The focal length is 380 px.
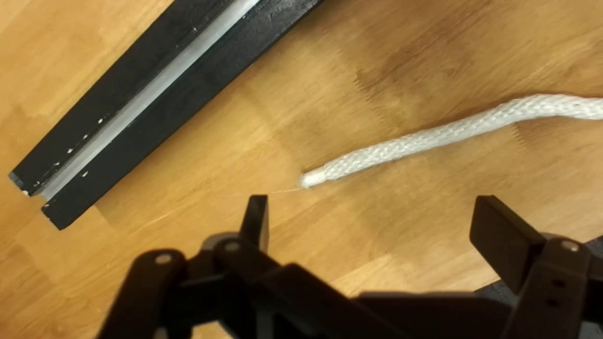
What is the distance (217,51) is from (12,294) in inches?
16.85

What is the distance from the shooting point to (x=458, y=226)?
1.096 ft

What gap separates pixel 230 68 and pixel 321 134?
100 millimetres

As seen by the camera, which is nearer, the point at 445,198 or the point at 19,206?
the point at 445,198

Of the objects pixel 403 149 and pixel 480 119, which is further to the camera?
pixel 403 149

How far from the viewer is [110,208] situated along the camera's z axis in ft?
1.33

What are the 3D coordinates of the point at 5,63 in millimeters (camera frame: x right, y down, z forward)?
(-294, -106, 382)

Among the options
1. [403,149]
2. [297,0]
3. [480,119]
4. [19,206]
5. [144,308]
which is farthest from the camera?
[19,206]

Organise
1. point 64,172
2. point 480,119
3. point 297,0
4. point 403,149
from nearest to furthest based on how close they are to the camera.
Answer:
point 297,0
point 480,119
point 403,149
point 64,172

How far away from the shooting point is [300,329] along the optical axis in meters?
0.08

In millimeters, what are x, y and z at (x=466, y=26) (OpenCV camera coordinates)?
(125, -108, 289)

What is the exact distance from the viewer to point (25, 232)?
1.444 feet

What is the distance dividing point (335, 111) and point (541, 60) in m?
0.16

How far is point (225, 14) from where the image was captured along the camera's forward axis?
271 millimetres

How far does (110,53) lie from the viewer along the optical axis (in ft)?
1.17

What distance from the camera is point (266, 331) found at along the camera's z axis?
0.10 metres

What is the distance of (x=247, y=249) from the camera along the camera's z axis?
4.48 inches

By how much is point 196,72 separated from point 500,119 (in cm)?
23.0

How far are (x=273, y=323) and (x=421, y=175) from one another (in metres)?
0.26

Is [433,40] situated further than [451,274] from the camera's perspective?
No

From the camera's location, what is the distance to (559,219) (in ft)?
1.03

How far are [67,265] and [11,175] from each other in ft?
0.47

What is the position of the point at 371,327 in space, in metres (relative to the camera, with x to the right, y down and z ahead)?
(0.014, 0.031, 0.074)
